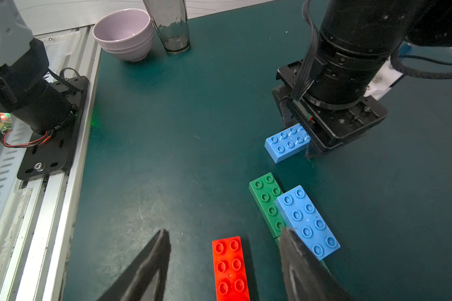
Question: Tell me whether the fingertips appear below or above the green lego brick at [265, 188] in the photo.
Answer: below

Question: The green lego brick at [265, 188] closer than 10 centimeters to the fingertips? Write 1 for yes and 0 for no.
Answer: 0

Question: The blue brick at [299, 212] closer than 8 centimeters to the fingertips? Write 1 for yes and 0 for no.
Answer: 0

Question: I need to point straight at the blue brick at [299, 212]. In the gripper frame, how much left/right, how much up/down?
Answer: right 8.5 centimeters, down 6.8 centimeters

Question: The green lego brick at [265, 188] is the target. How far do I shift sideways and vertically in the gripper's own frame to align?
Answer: right 5.7 centimeters, down 7.1 centimeters

